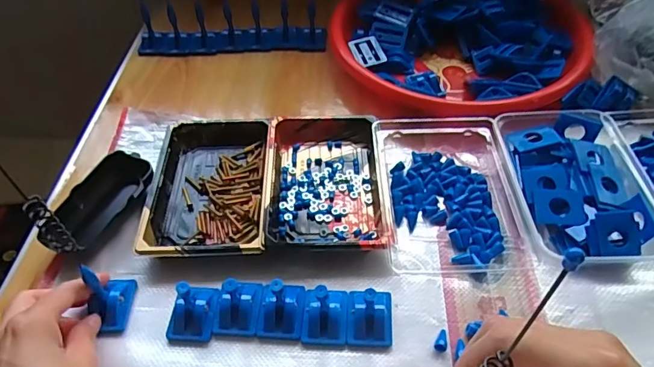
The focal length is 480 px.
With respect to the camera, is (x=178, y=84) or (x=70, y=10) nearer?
(x=178, y=84)

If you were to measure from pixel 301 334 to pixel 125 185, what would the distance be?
0.23m

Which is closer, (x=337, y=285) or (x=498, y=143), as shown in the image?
(x=337, y=285)

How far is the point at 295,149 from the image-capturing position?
1.639 feet

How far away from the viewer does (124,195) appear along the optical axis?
0.46 metres

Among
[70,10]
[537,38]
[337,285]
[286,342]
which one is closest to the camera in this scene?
[286,342]

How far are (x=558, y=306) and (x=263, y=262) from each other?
24.1 centimetres

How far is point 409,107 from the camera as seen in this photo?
0.53m

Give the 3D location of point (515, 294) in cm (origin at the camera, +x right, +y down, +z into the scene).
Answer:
(15.1, 8.9, 38.8)

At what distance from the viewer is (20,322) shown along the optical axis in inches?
11.96

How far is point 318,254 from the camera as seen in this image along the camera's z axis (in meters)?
0.42

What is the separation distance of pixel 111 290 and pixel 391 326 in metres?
0.22

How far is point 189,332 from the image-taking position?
0.37 metres

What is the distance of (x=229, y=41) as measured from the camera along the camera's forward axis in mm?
632

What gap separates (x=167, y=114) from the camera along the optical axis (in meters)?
0.54

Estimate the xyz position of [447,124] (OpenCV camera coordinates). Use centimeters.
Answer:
(12.5, -6.1, 49.9)

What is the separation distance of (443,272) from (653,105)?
12.46 inches

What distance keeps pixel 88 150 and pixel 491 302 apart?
433mm

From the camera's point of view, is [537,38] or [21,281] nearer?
[21,281]

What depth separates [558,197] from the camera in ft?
1.38

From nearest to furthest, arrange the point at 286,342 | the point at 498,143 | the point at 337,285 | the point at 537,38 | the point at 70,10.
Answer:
the point at 286,342 < the point at 337,285 < the point at 498,143 < the point at 537,38 < the point at 70,10

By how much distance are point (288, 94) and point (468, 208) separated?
25.3cm

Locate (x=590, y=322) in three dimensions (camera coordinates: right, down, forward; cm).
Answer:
(20.2, 10.7, 37.0)
